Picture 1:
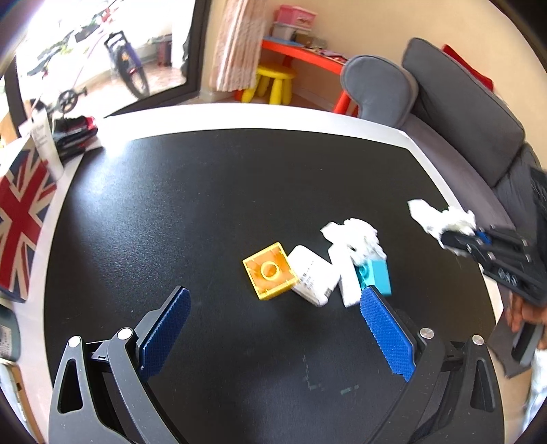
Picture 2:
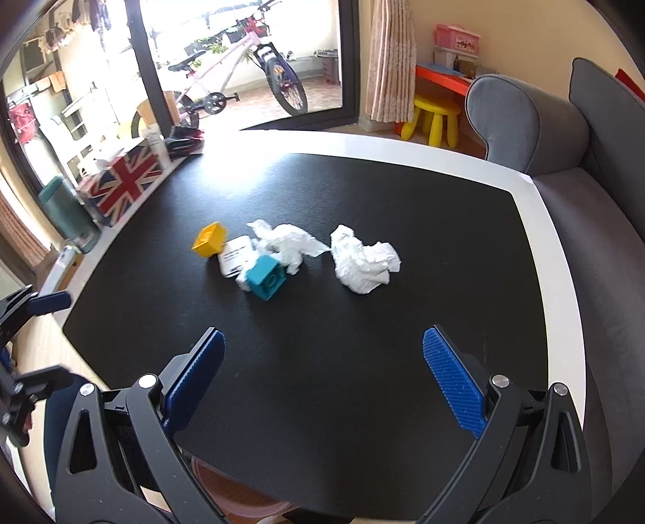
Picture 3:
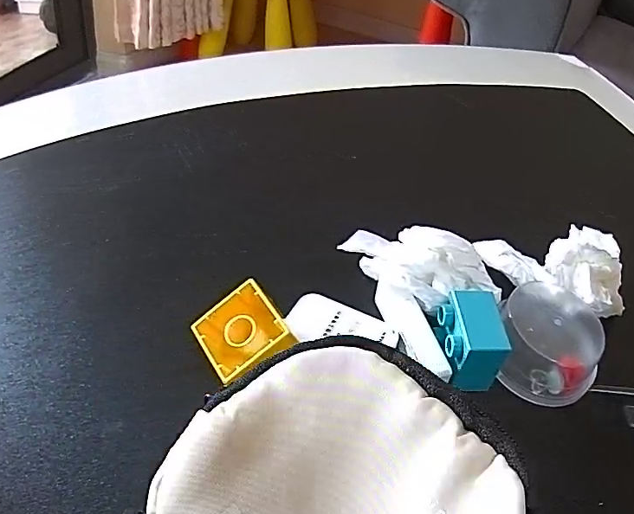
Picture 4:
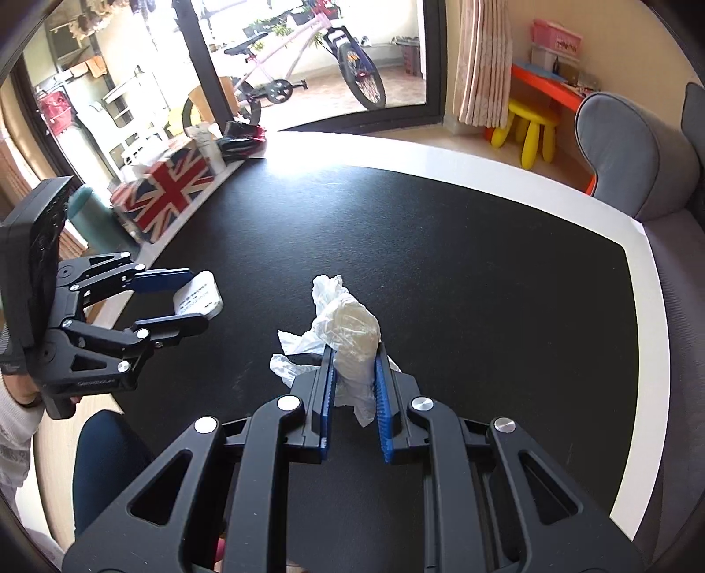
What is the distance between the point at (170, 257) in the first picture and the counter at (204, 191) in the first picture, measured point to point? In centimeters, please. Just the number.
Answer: 8.0
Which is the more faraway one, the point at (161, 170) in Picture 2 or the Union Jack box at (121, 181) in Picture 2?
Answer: point at (161, 170) in Picture 2
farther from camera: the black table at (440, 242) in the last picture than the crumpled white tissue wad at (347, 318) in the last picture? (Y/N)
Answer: Y.
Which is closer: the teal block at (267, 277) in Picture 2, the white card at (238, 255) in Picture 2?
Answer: teal block
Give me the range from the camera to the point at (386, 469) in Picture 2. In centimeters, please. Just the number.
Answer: 14.0
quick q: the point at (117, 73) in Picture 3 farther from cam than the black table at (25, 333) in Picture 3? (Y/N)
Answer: Y.
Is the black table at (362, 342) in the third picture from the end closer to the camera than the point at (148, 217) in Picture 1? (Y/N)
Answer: N.
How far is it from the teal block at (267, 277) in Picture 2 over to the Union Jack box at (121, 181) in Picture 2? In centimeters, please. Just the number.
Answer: 38.1
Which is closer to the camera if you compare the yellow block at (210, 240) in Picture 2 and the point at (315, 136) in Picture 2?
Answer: yellow block at (210, 240) in Picture 2
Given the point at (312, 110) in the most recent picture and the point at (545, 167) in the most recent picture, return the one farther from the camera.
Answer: point at (312, 110) in the most recent picture
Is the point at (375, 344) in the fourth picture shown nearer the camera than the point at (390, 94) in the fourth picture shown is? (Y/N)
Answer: Y.
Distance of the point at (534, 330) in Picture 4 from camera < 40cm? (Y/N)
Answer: Y.
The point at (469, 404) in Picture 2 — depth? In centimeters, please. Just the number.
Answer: 6.4
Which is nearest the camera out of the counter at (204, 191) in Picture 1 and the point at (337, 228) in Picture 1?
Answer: point at (337, 228) in Picture 1
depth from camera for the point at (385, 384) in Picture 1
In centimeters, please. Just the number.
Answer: 13.9
